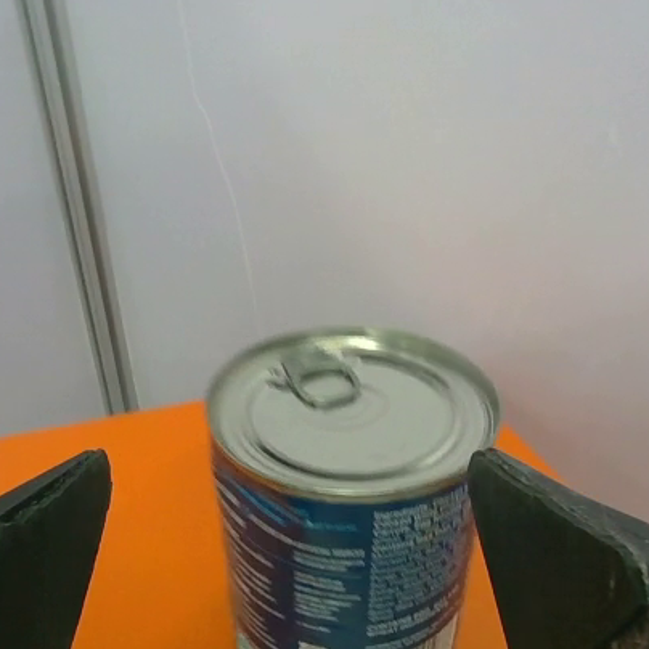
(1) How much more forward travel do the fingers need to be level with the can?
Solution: 18 millimeters
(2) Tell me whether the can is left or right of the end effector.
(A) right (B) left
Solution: A
